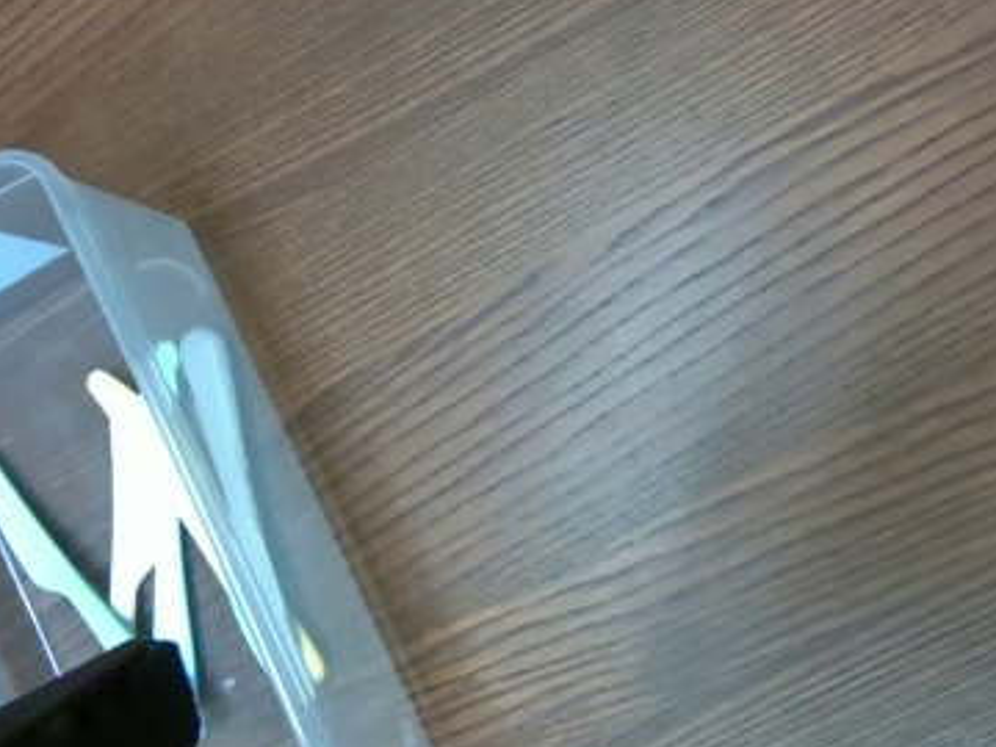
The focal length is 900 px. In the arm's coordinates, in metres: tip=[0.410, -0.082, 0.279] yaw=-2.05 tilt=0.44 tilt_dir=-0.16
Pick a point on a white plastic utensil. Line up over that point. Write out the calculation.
White plastic utensil: at (42, 560)
Spot straight below the gripper: (706, 424)
Error right in the picture ≈ -0.314 m
Error up in the picture ≈ -0.071 m
Picture right, in the arm's axes = (cos(yaw), sin(yaw)) = (cos(-2.05), sin(-2.05)) = (-0.461, -0.887)
Picture up, in the arm's axes = (-sin(yaw), cos(yaw)) = (0.887, -0.461)
Move = error right × picture right + error up × picture up = -0.314 × (-0.461, -0.887) + (-0.071) × (0.887, -0.461) = (0.082, 0.311) m
Target = tip + move = (0.410, -0.082) + (0.082, 0.311) = (0.492, 0.229) m
Length of the move = √(0.082² + 0.311²) = 0.322 m
Lined up before the move (within 0.02 m)? 0.322 ≥ 0.02, so no
